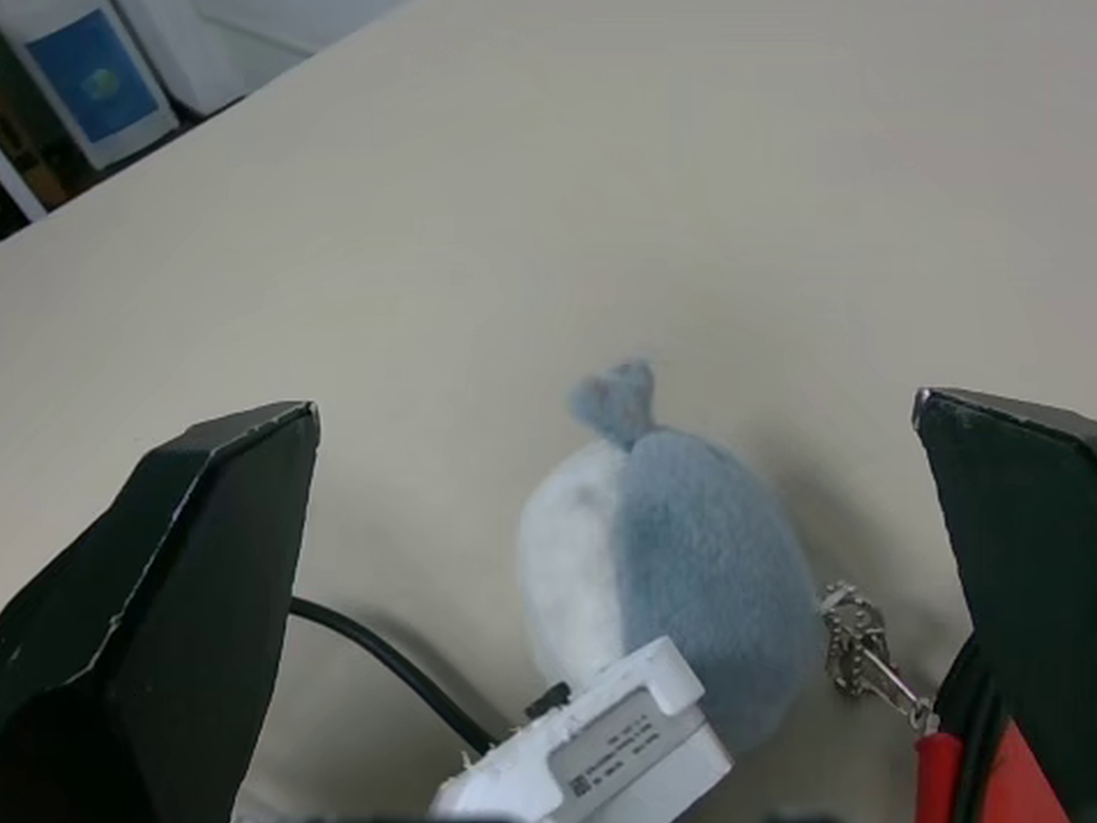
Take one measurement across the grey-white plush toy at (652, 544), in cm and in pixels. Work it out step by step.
True size ≈ 6.9 cm
Edge pixels: (531, 494), (818, 612)
Size in pixels = sqrt((818 - 531)^2 + (612 - 494)^2) = 310 px
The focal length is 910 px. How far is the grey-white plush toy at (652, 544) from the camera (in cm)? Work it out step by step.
Distance from the camera = focal length * true size / size in pixels = 910 * 6.9 / 310 = 20.3 cm
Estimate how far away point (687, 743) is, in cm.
15.9
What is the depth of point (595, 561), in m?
0.194
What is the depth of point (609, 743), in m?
0.158
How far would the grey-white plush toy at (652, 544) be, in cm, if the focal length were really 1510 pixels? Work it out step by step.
Distance from the camera = focal length * true size / size in pixels = 1510 * 6.9 / 310 = 33.6 cm
